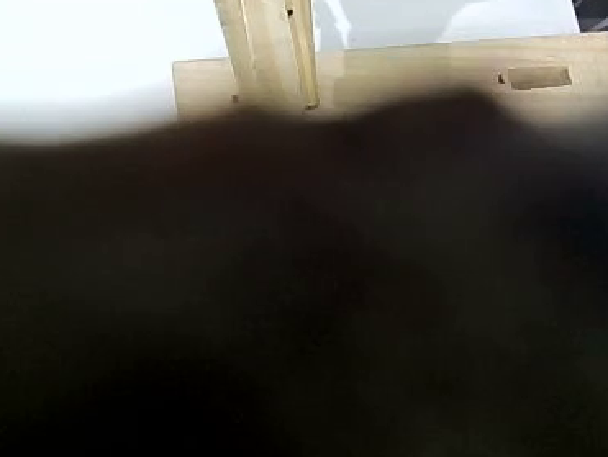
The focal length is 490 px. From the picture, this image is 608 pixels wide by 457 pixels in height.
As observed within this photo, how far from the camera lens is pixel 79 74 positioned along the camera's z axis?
25.1 cm

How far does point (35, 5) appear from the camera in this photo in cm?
25.6

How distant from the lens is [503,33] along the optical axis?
0.29m

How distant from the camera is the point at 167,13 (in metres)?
0.27

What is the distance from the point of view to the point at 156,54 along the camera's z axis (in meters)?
0.26

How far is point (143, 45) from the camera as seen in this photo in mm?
259
